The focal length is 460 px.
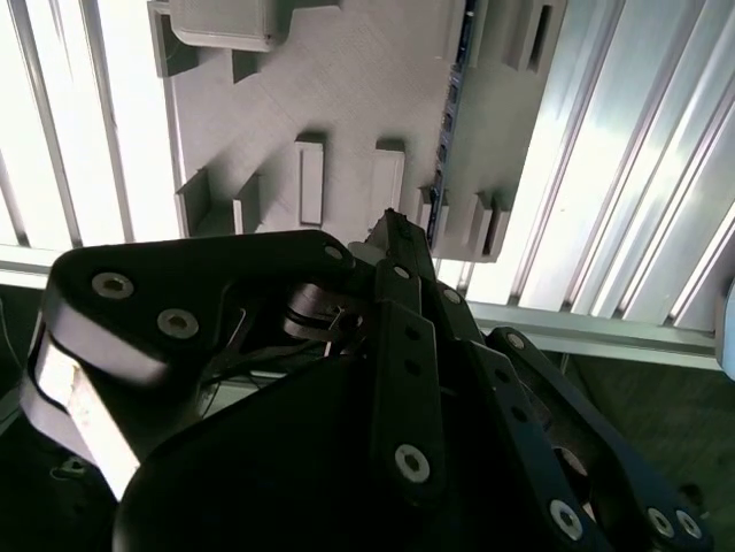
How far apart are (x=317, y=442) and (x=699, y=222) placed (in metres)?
0.319

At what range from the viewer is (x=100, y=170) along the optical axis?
291 millimetres

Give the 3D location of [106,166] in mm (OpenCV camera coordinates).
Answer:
(-166, -69, 289)

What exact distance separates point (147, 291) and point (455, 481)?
2.34 inches

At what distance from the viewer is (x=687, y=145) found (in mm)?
266

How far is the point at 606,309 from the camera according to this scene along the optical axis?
330 mm

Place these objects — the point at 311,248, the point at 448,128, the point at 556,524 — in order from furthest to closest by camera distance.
the point at 448,128 > the point at 311,248 > the point at 556,524

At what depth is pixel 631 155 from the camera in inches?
10.68

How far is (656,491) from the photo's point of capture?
85 mm

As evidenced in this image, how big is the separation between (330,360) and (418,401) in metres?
0.020

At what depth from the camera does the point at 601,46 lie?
242mm

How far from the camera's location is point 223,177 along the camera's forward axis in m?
0.285

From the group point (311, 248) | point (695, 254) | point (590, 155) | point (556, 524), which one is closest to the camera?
point (556, 524)

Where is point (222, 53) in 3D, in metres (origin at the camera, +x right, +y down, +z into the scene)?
(-0.078, -0.119, 0.244)

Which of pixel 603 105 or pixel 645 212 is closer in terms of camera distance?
pixel 603 105

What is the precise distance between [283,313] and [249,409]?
4.2 cm

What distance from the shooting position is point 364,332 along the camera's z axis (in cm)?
10.1

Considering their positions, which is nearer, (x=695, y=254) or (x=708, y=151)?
(x=708, y=151)

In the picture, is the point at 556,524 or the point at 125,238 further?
the point at 125,238

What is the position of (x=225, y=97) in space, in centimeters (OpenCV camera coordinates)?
(-8.0, -10.0, 25.7)

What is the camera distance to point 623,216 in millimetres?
292

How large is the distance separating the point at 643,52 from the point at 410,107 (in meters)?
0.128

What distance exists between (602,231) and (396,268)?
23.1 cm
